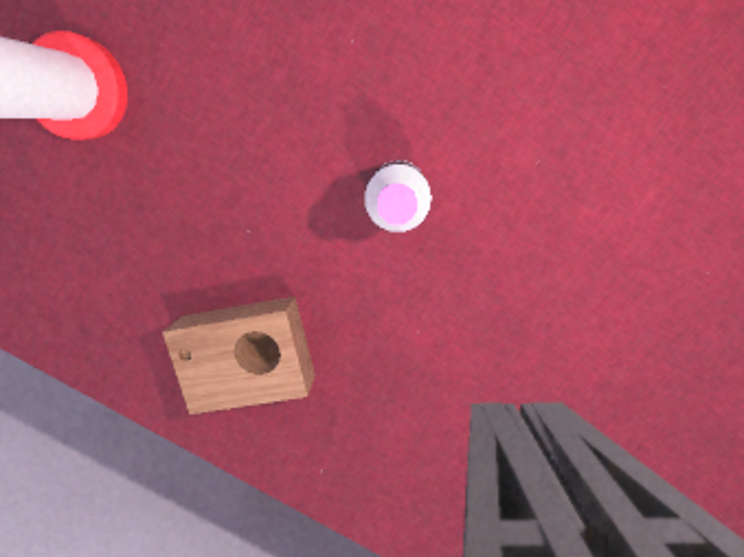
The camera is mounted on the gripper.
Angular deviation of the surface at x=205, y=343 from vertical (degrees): 90°
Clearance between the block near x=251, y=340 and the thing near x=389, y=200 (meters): 0.12 m
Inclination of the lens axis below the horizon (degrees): 75°
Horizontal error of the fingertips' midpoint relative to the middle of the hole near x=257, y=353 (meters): 0.21 m
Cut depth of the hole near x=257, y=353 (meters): 0.04 m
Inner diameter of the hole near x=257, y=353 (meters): 0.04 m
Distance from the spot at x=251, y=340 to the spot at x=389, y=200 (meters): 0.24 m
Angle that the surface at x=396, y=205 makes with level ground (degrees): 0°
